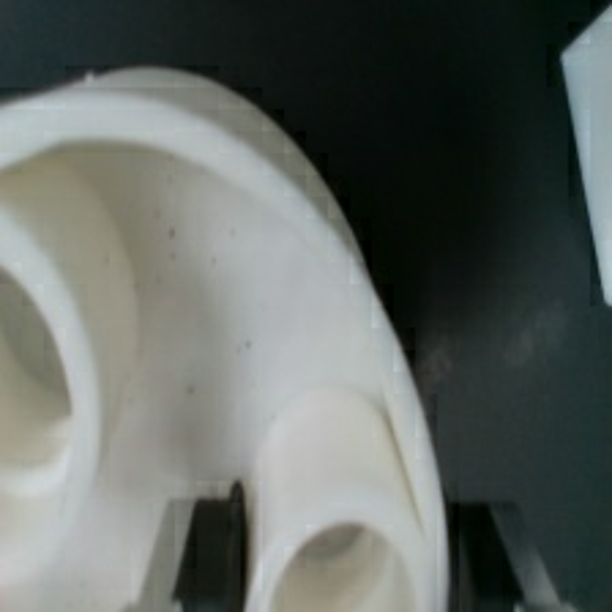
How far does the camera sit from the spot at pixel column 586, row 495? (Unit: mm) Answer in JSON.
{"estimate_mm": 110}

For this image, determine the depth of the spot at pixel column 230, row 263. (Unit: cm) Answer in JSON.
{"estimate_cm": 7.7}

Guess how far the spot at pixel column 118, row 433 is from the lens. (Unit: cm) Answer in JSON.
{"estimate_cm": 7.8}

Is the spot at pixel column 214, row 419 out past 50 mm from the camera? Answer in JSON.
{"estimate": true}

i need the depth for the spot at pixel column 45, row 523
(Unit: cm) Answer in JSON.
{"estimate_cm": 6.6}

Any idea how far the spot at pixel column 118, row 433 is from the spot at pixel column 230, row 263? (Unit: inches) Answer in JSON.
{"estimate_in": 1.1}

